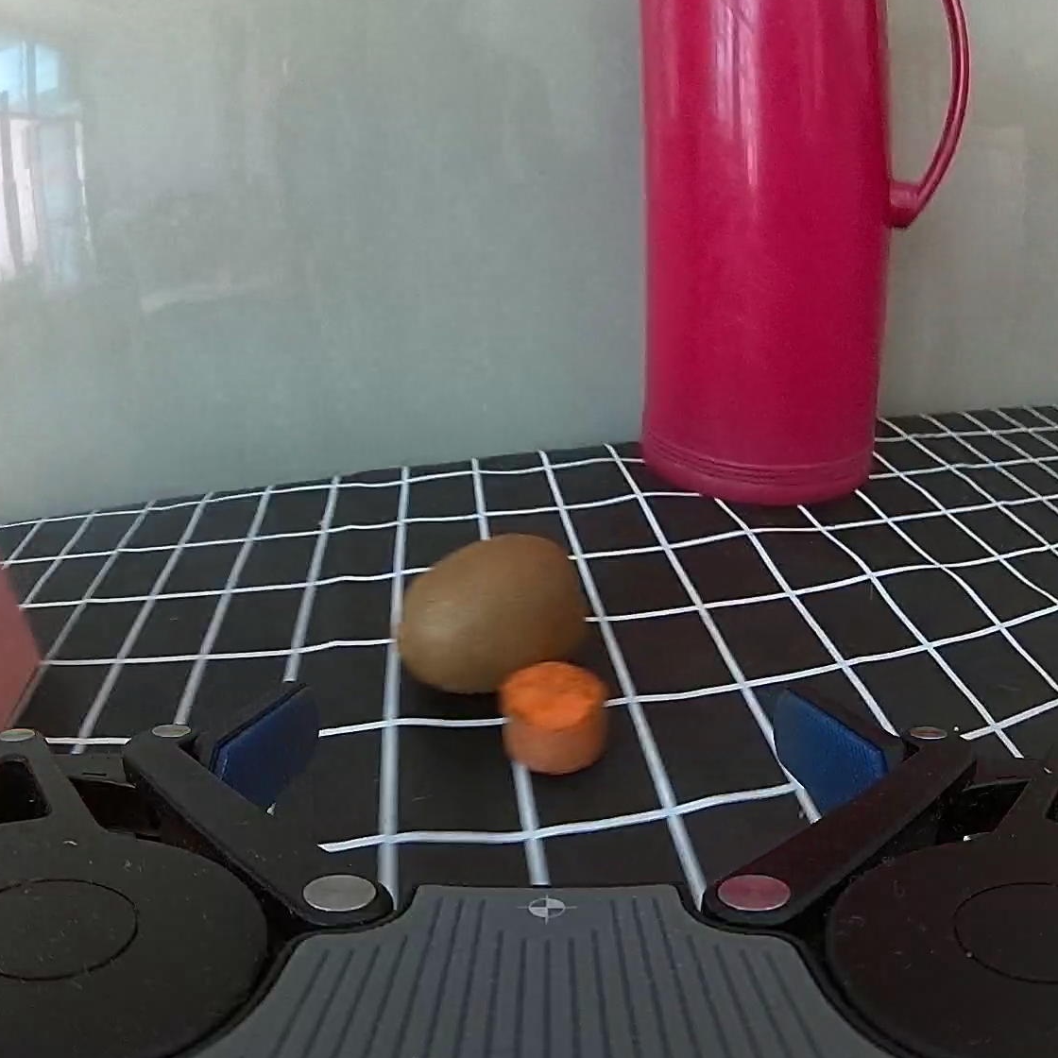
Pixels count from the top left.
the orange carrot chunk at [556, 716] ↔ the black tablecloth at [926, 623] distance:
6.2 inches
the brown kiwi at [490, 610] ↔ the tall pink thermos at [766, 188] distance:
8.9 inches
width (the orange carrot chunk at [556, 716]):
1.2 inches
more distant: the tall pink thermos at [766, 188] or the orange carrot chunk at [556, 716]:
the tall pink thermos
